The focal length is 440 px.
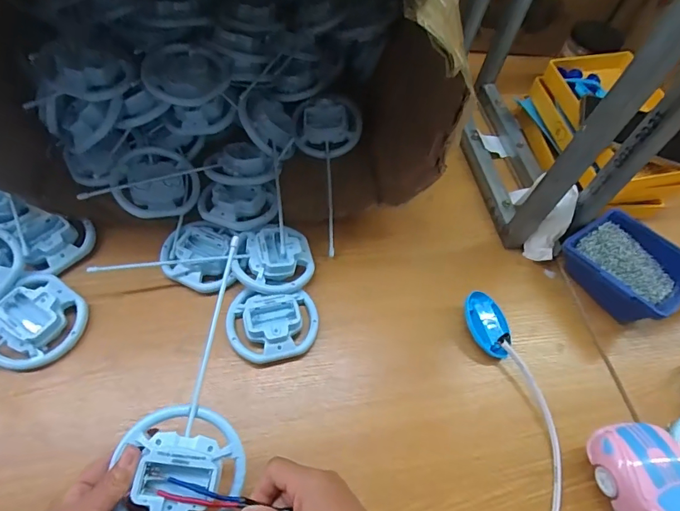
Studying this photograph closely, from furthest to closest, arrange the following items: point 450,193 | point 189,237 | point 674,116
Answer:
point 450,193 > point 189,237 > point 674,116

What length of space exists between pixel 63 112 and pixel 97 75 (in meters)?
0.076

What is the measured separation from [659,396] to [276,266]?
1.549 ft

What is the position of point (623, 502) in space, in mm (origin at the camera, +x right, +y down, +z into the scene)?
(261, 228, 404)

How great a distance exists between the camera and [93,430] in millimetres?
441

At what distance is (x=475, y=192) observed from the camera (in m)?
0.657

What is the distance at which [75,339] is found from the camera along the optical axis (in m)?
0.488

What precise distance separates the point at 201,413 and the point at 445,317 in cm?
30.8

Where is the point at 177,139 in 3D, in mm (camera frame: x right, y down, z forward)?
(-228, -163, 616)

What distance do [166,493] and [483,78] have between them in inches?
29.40

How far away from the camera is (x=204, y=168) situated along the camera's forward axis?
582 millimetres

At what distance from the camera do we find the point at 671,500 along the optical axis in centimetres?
38.1

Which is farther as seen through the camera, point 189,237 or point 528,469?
point 189,237

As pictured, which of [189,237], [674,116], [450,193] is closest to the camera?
[674,116]

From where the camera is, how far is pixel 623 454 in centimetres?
41.9

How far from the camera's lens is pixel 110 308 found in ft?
1.706

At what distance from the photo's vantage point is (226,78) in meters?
0.572

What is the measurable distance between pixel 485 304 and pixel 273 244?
26.7cm

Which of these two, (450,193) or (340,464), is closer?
(340,464)

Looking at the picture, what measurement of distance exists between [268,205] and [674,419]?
0.537 meters

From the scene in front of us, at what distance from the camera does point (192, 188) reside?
0.581 meters

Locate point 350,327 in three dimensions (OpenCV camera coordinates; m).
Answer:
(0.013, 0.087, 0.532)

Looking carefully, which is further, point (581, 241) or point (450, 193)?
point (450, 193)
